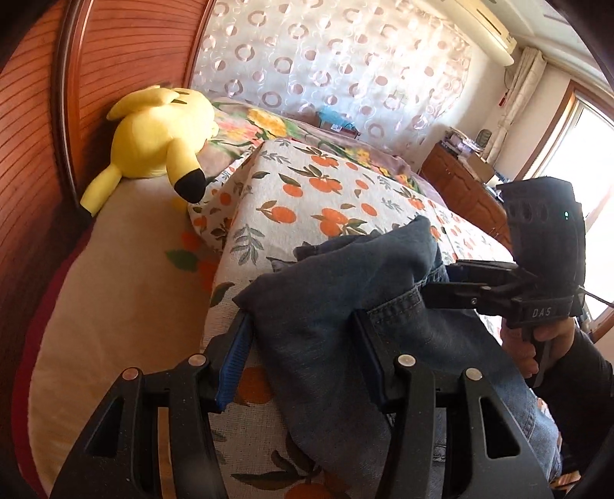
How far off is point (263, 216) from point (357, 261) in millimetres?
92

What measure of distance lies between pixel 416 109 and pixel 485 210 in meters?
1.04

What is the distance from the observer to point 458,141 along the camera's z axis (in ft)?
5.30

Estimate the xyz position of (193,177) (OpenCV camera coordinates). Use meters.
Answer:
(-0.178, -0.132, 0.347)

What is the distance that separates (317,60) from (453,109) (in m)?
1.31

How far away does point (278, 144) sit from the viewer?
27.5cm

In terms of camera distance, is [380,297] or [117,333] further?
[117,333]

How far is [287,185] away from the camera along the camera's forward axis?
0.22 m

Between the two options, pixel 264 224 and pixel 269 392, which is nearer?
pixel 269 392

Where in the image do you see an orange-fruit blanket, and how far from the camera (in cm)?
(307, 200), 22.0 cm

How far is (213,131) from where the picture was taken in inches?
23.81

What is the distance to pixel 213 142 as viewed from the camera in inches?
22.80

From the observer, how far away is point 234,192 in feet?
1.05

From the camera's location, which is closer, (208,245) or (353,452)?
(353,452)

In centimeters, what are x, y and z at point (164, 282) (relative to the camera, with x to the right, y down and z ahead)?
(-21.8, 4.0, 33.4)

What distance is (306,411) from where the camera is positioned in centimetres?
9.7

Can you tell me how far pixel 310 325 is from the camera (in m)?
0.11

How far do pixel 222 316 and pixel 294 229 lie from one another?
0.306 ft
